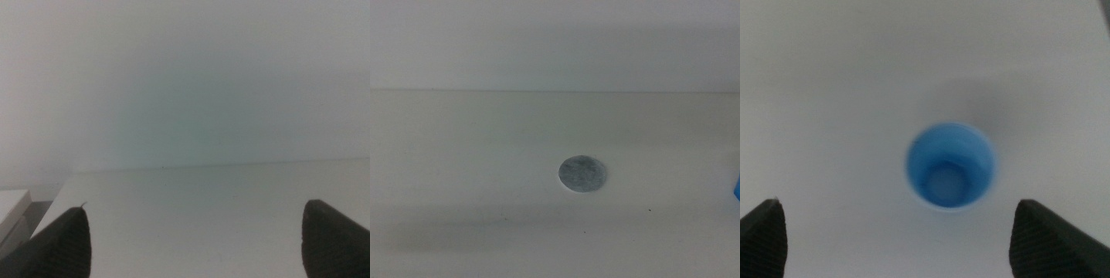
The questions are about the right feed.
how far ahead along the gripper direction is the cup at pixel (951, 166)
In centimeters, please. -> About 22.0 centimeters
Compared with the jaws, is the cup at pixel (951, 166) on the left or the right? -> Right
